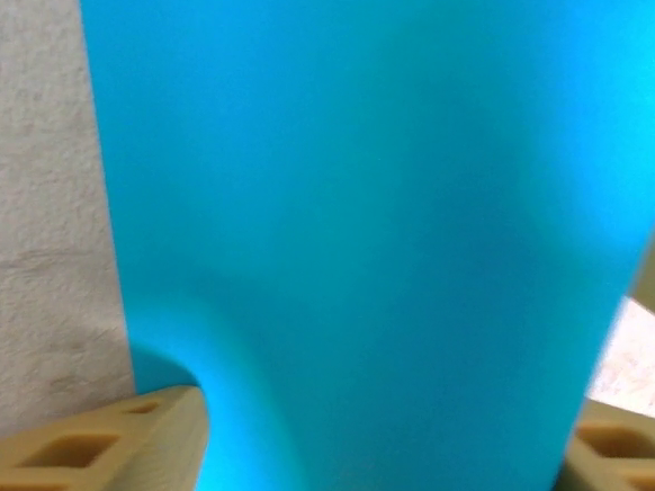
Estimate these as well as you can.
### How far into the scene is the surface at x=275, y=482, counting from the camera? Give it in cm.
~9.4 centimeters

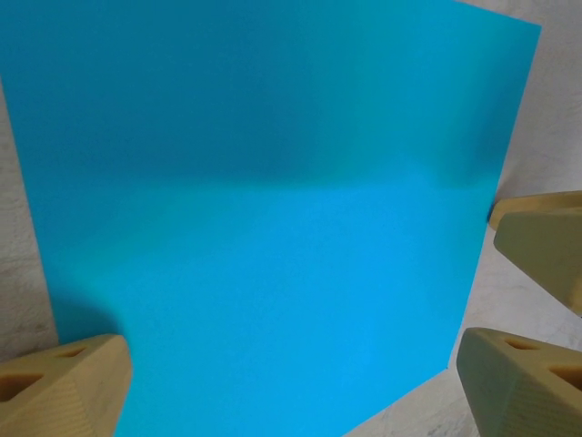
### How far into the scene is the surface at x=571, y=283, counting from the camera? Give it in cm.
~11.7 centimeters

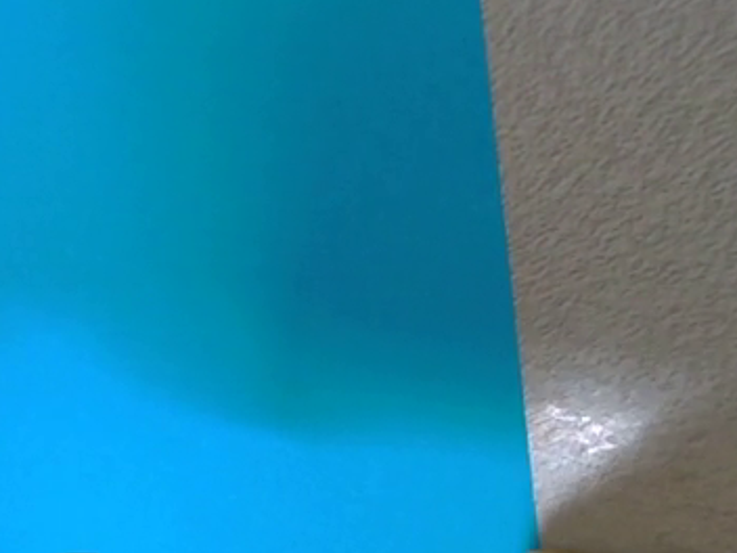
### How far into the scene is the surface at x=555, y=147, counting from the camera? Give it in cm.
~7.4 centimeters

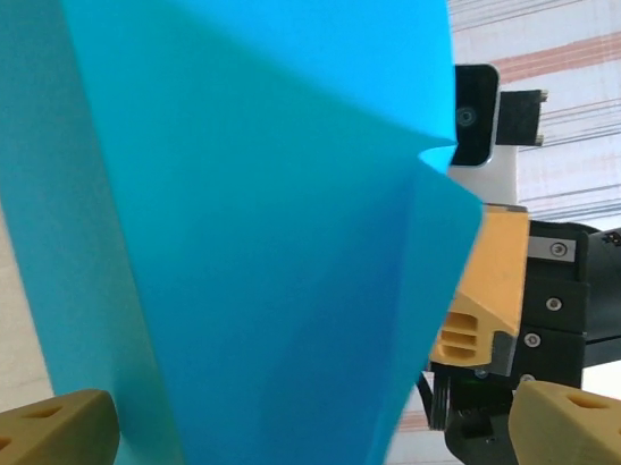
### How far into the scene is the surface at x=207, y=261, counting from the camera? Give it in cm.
~7.2 centimeters

